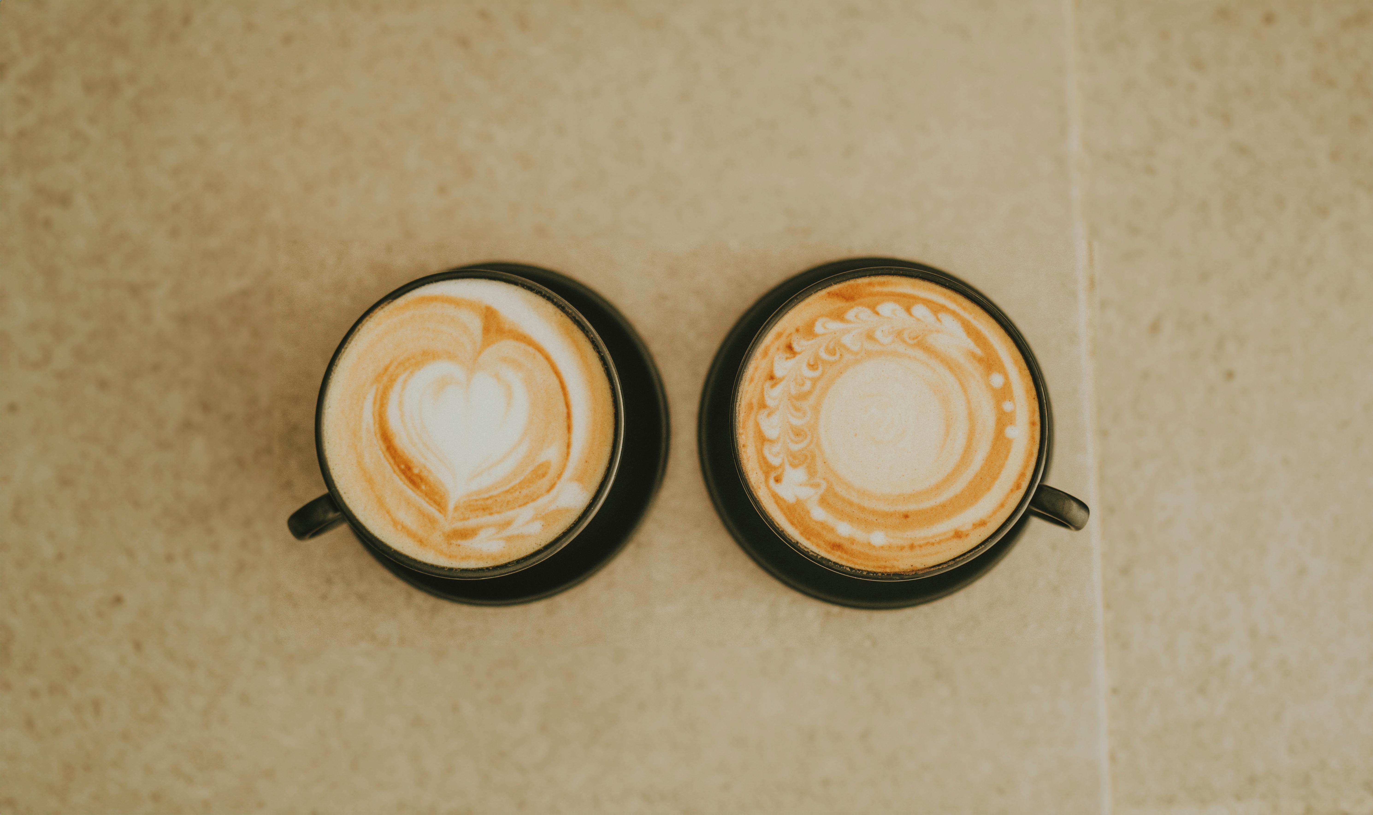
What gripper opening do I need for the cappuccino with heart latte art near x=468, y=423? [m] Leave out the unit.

0.089

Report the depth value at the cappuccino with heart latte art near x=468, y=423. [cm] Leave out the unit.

24.2

